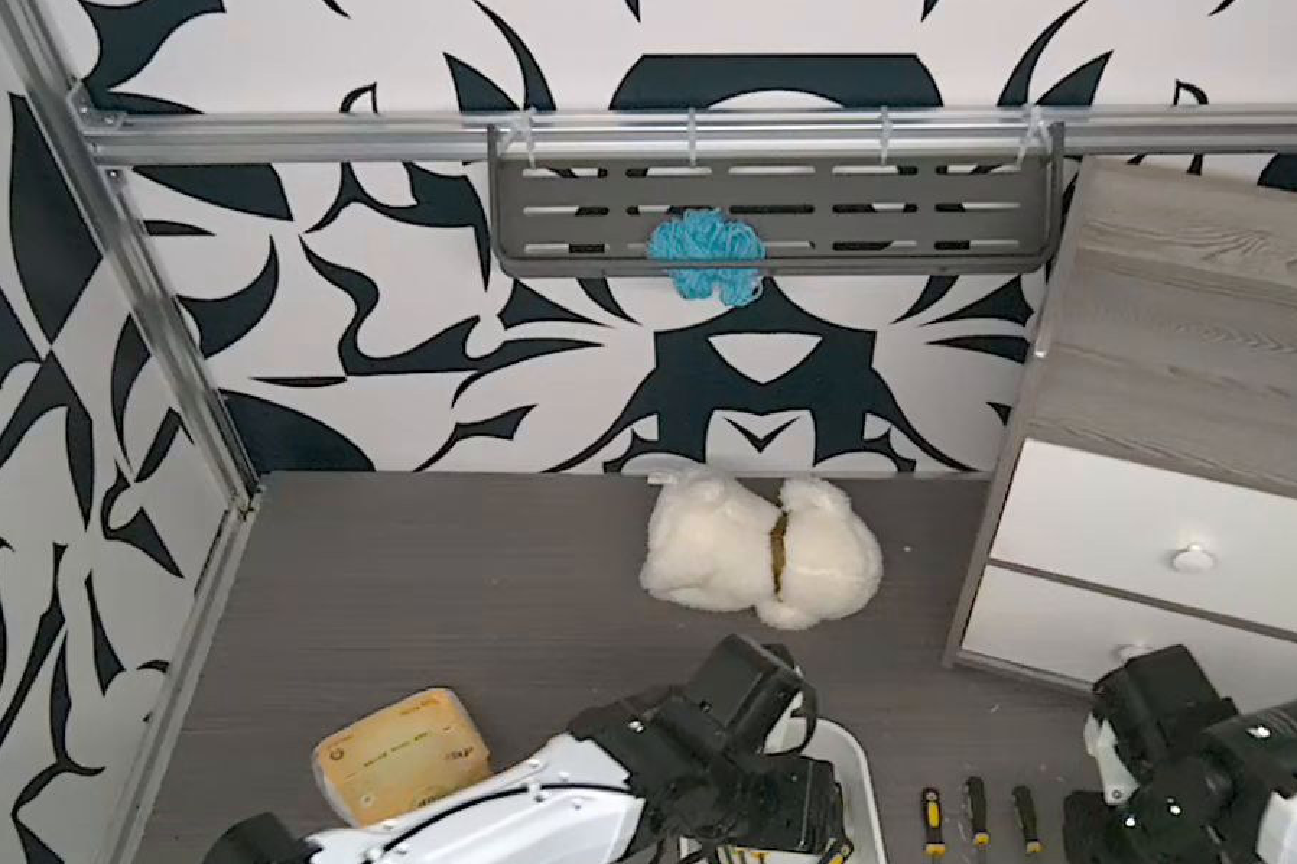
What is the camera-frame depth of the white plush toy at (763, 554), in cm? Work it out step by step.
Edge pixels: (642, 554), (884, 554)
Actual size: about 23.3 cm
Size in pixels = 884 - 642 = 242 px
Focal length: about 1090 px
Depth = focal length * actual size / size in pixels = 1090 * 23.3 / 242 = 104.9 cm
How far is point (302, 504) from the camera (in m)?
1.218
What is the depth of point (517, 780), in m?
0.563
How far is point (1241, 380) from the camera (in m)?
0.860
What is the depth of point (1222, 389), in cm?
85.9
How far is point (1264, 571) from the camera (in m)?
0.809
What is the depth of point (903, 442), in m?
1.242
